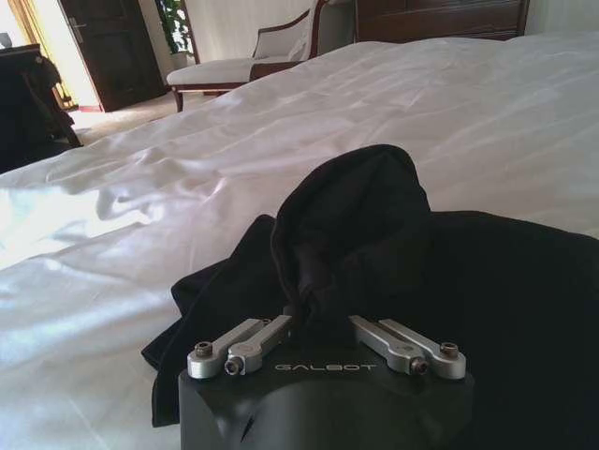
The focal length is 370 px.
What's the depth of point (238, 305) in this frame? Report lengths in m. That's 0.241 m.
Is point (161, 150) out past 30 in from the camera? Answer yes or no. no
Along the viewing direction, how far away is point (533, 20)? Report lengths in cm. I'd say 263.1 cm.
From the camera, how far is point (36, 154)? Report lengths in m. About 2.791 m.
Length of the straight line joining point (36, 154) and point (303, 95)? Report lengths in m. roughly 2.821 m
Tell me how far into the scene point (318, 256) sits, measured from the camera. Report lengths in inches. I'd estimate 7.7 in.
